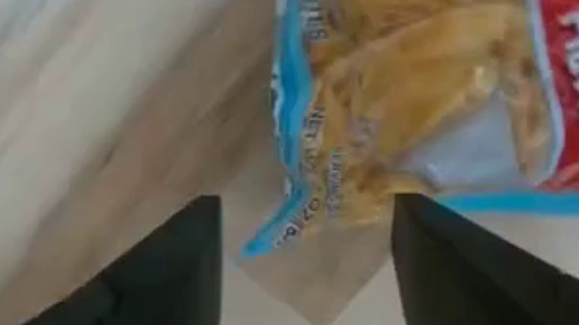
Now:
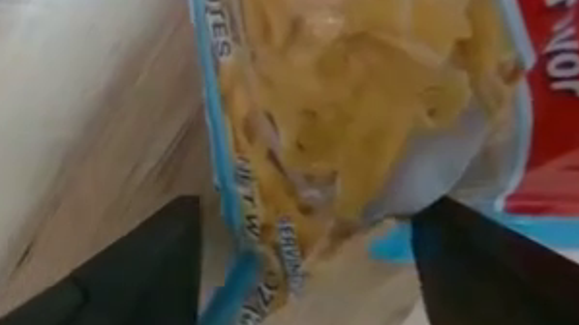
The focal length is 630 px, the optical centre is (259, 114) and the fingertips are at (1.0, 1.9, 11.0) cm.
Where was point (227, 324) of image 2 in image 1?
[275, 235]
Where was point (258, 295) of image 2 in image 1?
[303, 214]
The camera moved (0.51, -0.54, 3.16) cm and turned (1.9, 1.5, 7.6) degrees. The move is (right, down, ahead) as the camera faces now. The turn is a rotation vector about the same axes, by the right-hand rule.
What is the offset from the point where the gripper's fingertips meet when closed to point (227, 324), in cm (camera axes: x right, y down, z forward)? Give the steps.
Same point in image 1: (275, 235)
Lens distortion: small
With the camera's turn undone = (275, 235) rotated by (-1.9, -1.5, -7.6) degrees = (276, 255)
Parallax in y = 255 - 324 = -69 px
Pixels from centre = 255 - 114 = 141 px
Depth = (focal length * move down - pixels from centre * move ahead) / parallax = (630 * (-0.54) - 141 * 3.16) / (-69) = (-340.2 - 445.56) / (-69) = -785.76 / (-69) = 11.4 cm
Right of the camera = (x - centre x) * depth / focal length = (227 - 259) * 11.4 / 630 = -0.6 cm
Down from the camera = (y - centre y) * depth / focal length = (324 - 114) * 11.4 / 630 = 3.8 cm
From the fingertips = (right, down, depth) - fingertips = (-0.6, 3.8, 11.4) - (1.0, 1.9, 11.0) = (-1.6, 1.9, 0.4) cm
Would closing now pinch that exact spot? no
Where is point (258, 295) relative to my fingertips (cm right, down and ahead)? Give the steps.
Same point in image 1: (303, 214)
Lens distortion: small
With the camera's turn undone = (303, 214) rotated by (-1.9, -1.5, -7.6) degrees = (301, 230)
Parallax in y = 230 - 295 = -65 px
Pixels from centre = 230 - 114 = 116 px
Depth = (focal length * move down - pixels from centre * move ahead) / parallax = (630 * (-0.54) - 116 * 3.16) / (-65) = (-340.2 - 366.56) / (-65) = -706.76 / (-65) = 10.9 cm
Right of the camera = (x - centre x) * depth / focal length = (258 - 259) * 10.9 / 630 = 0.0 cm
Down from the camera = (y - centre y) * depth / focal length = (295 - 114) * 10.9 / 630 = 3.1 cm
From the fingertips = (right, down, depth) - fingertips = (0.0, 3.1, 10.9) - (1.0, 1.9, 11.0) = (-1.0, 1.2, -0.1) cm
Would closing now pinch that exact spot? maybe
